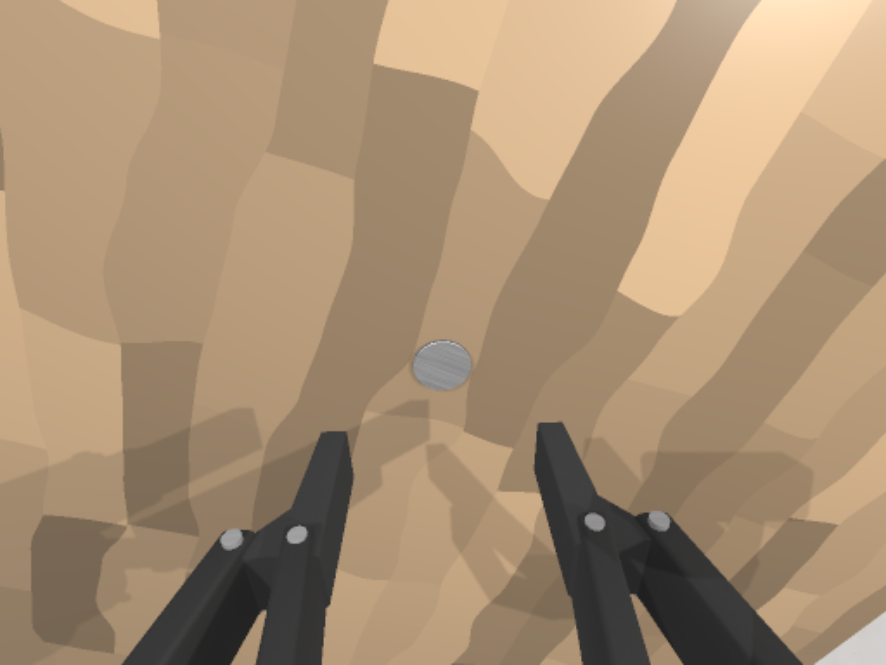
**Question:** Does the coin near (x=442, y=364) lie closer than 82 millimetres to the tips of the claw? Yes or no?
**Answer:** Yes.

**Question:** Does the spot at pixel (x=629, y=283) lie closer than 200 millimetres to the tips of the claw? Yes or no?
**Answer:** Yes.

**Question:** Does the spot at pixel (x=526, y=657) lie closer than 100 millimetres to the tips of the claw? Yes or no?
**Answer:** No.

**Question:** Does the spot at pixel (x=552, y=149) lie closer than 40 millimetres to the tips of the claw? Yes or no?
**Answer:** No.

